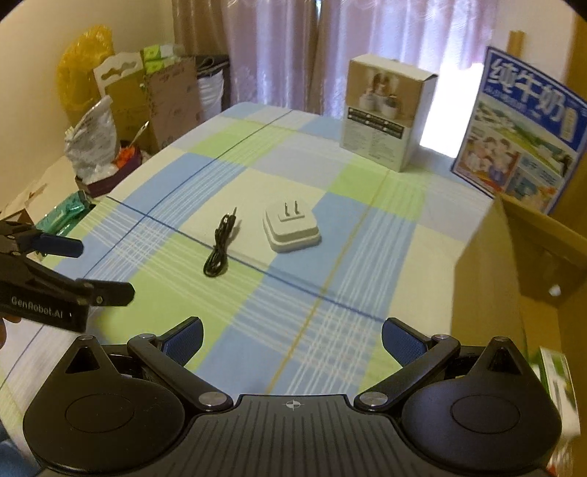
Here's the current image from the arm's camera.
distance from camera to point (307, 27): 99.0cm
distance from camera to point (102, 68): 85.4cm
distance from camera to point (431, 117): 107.3cm
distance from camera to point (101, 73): 86.3cm
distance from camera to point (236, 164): 45.4cm
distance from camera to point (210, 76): 115.3cm
